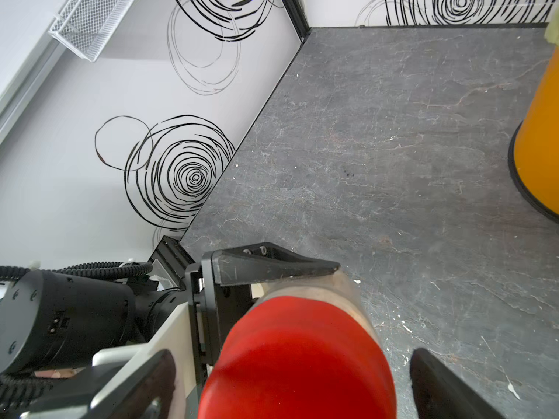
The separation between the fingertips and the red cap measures 22 millimeters.
